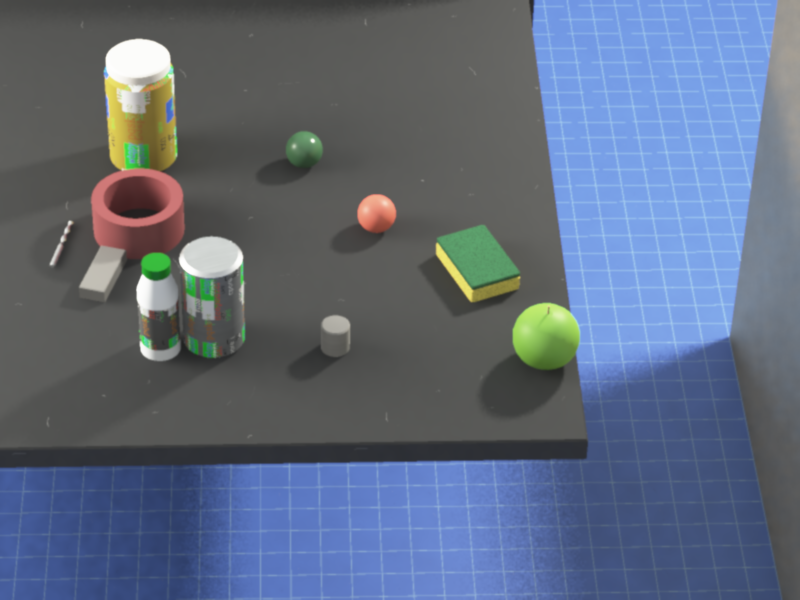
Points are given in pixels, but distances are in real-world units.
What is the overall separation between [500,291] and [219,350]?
0.324m

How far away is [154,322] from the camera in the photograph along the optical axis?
8.979ft

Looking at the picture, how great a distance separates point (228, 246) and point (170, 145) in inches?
12.03

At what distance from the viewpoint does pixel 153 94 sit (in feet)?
9.607

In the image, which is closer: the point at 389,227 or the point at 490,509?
the point at 389,227

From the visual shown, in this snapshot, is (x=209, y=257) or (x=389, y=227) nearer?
(x=209, y=257)

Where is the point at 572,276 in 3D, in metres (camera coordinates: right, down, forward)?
(0.256, -0.035, 3.843)

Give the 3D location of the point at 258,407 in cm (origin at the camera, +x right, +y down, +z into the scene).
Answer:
(-14.9, 11.3, 272.3)

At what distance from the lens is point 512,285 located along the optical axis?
2.862 meters

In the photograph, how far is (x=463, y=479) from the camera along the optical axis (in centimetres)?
352.4

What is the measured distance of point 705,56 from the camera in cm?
426.1

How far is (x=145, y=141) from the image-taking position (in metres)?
2.968

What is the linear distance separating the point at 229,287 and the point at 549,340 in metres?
0.341

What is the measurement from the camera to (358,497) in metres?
3.495

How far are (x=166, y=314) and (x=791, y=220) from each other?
3.055 feet

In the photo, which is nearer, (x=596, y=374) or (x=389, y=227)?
(x=389, y=227)

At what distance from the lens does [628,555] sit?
342.5 centimetres
